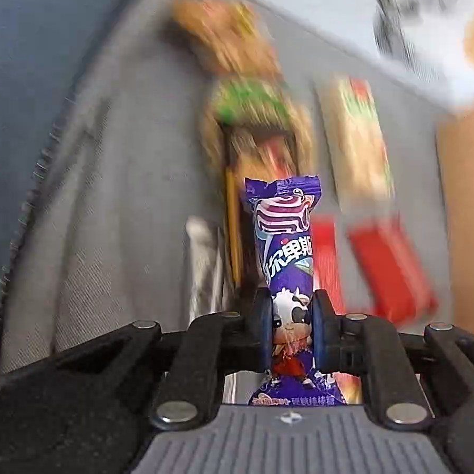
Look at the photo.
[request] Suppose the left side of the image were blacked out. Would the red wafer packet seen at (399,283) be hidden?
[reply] no
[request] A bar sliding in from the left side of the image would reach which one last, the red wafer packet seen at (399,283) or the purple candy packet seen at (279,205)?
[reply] the red wafer packet
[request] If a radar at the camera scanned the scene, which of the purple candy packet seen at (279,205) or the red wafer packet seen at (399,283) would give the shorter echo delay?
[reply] the purple candy packet
